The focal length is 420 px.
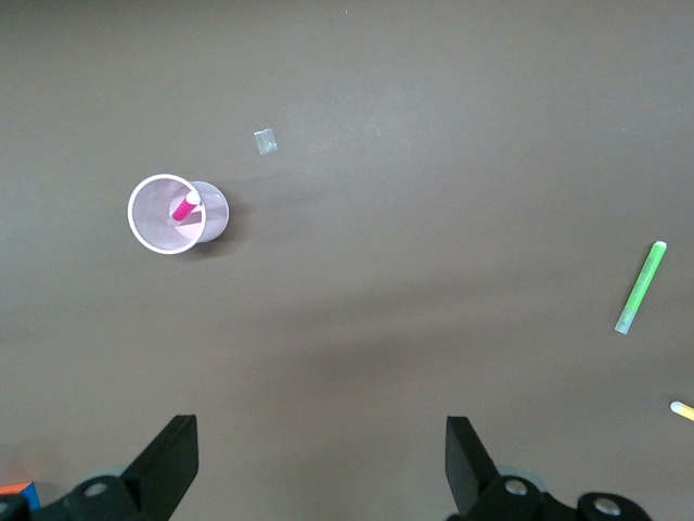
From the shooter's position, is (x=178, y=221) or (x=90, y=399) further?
(x=90, y=399)

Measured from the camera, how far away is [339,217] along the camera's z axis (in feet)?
1.812

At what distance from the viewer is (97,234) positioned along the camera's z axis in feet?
1.862

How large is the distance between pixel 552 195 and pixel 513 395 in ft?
0.910

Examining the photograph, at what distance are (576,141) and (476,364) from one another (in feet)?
1.039

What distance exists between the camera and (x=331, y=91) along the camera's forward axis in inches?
20.64

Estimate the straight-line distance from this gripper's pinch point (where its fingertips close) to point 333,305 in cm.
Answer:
41.0

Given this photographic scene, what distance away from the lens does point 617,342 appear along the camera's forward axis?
0.567 m

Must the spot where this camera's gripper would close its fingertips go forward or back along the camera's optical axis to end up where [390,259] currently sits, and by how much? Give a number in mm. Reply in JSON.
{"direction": "forward", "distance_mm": 396}

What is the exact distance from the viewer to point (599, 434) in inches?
23.19

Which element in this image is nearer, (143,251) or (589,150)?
(589,150)

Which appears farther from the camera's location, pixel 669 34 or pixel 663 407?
pixel 663 407

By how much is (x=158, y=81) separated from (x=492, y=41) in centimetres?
41.8

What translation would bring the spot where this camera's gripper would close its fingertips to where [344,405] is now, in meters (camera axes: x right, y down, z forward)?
(0.002, 0.137, 0.433)

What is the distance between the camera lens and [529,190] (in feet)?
1.761

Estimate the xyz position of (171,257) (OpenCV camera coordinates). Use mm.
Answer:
(-243, -10, 571)

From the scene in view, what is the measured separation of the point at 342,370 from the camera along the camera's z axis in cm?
58.9

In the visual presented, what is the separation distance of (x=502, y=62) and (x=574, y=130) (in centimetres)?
12.4

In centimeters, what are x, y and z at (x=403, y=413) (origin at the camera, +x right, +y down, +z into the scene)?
(7.6, 21.0, 59.6)

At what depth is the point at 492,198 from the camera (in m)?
0.540

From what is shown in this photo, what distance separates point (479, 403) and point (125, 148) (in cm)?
59.1

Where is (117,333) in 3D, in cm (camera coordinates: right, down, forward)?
(-33.0, 9.7, 59.2)

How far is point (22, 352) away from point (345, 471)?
1.640 ft

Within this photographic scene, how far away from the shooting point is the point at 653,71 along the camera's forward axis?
19.92 inches

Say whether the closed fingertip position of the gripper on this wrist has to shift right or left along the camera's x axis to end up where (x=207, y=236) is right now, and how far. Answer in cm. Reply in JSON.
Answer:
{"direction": "left", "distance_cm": 16.2}
